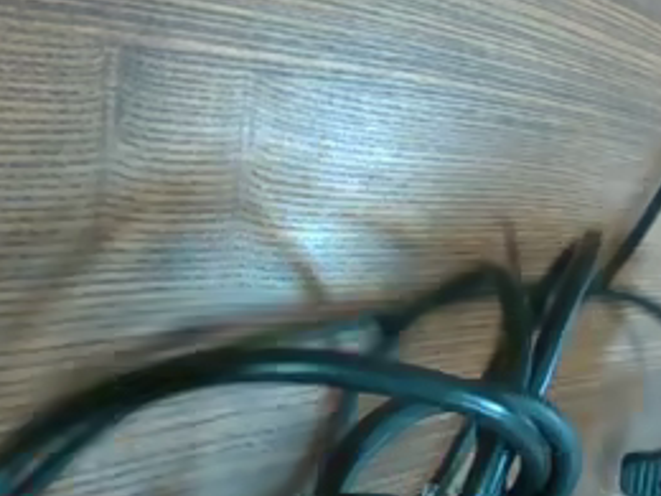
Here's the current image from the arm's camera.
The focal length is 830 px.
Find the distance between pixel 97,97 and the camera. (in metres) 0.174 m
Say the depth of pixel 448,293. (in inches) 10.4 in
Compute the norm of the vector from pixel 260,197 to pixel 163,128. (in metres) 0.032 m
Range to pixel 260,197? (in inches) 8.2 in
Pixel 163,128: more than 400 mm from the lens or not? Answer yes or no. no
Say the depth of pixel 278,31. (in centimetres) 20.4 cm
